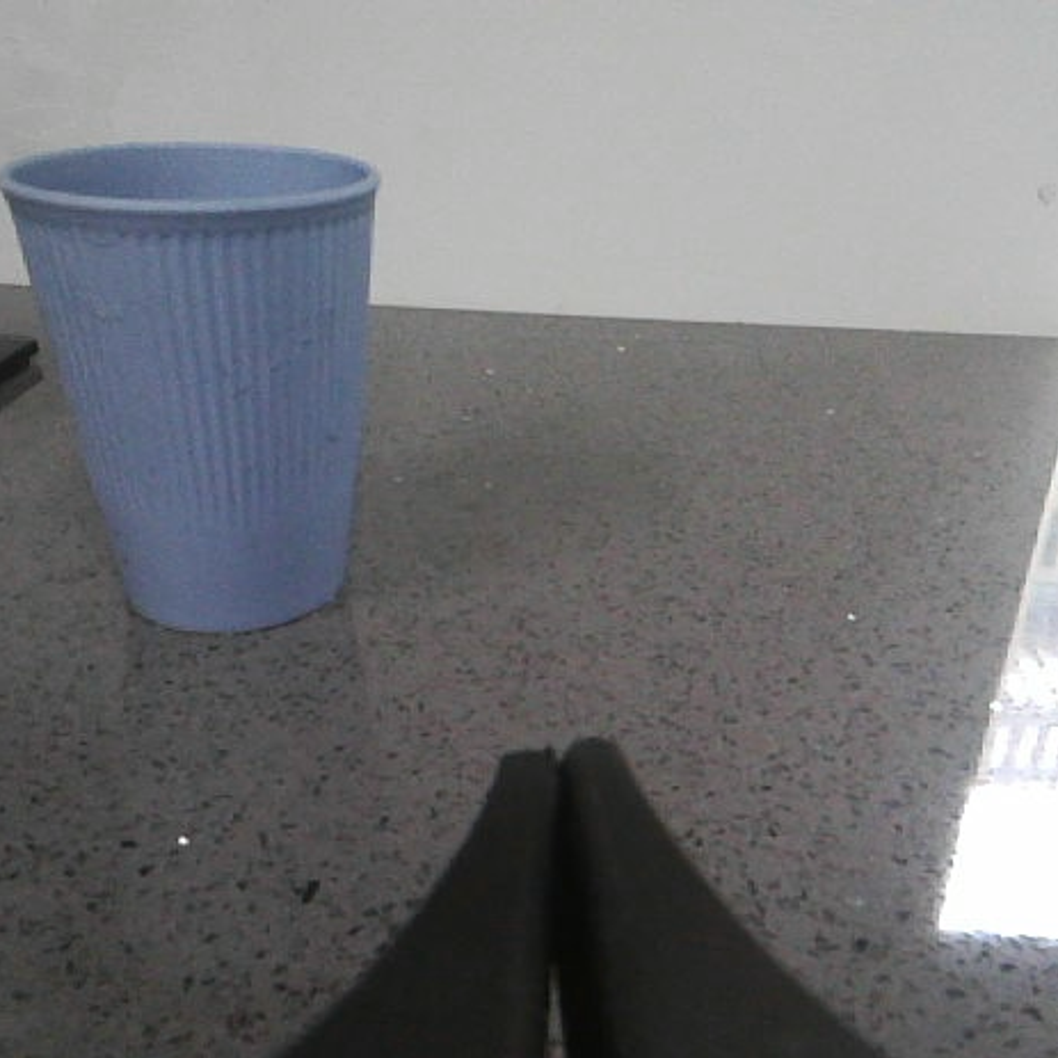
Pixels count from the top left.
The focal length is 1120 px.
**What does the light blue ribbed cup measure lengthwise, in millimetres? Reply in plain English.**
Measured end to end, the light blue ribbed cup is approximately 122 mm.

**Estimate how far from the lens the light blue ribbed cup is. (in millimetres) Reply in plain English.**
The range from the camera to the light blue ribbed cup is 241 mm.

